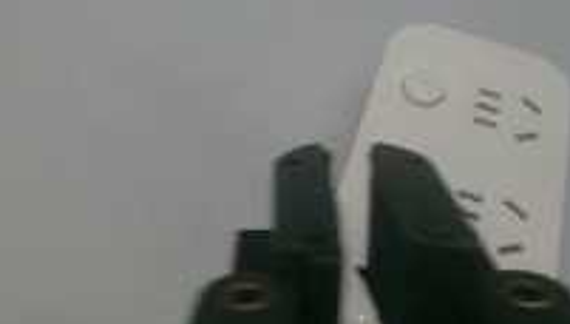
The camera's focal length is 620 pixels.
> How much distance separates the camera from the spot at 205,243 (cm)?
20.7 centimeters
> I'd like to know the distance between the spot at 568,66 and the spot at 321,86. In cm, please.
10.9 centimeters
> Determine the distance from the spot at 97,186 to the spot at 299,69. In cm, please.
9.2 centimeters
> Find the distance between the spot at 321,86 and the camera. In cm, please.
24.6 centimeters
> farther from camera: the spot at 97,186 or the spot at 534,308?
the spot at 97,186
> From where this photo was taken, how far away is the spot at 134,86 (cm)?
23.8 centimeters
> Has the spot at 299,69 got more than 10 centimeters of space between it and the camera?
yes
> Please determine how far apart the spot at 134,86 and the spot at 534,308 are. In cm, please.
19.7 centimeters
